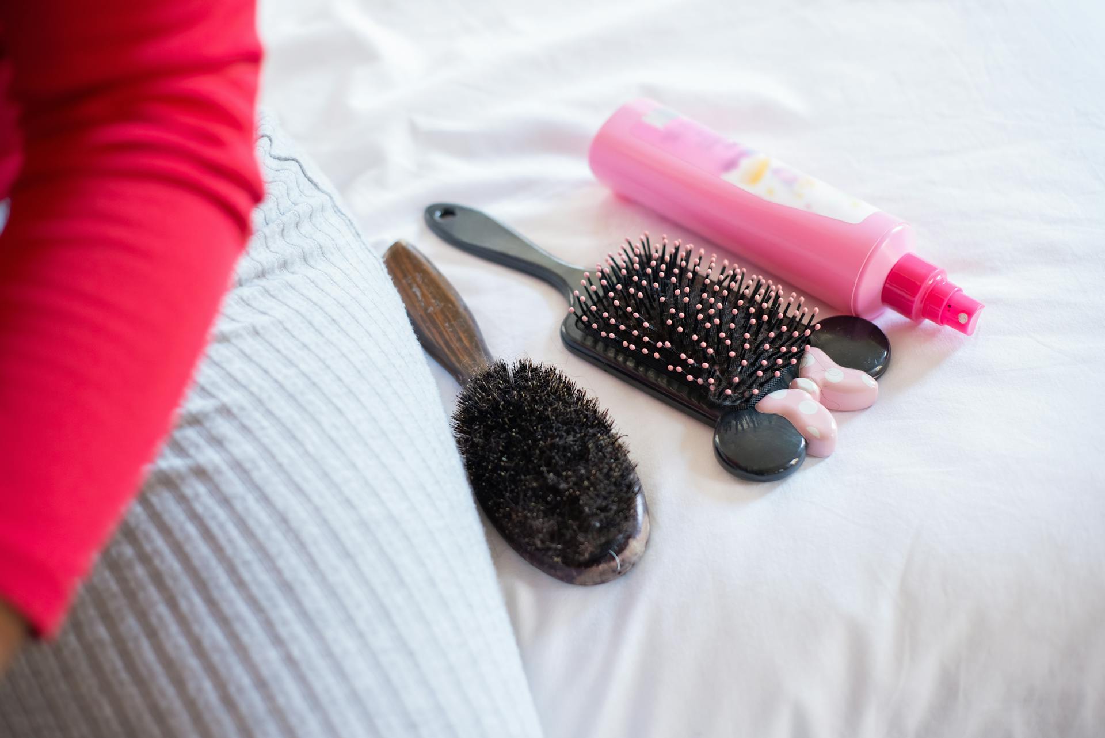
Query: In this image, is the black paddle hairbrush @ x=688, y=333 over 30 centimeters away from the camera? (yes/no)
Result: yes
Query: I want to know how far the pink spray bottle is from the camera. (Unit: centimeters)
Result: about 61.7 centimeters
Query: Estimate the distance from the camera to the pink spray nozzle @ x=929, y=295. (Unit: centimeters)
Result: about 58.3 centimeters
